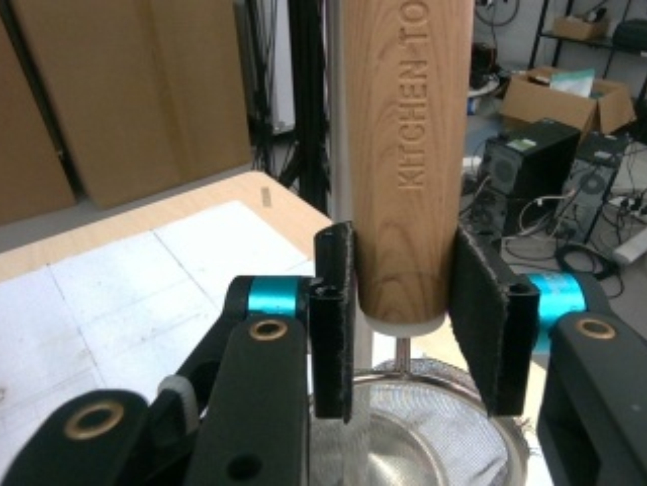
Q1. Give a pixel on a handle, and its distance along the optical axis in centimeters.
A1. (405, 152), 8.8 centimetres

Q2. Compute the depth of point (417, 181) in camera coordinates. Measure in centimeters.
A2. 9.0

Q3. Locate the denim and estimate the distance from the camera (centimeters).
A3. Can't see any denim.

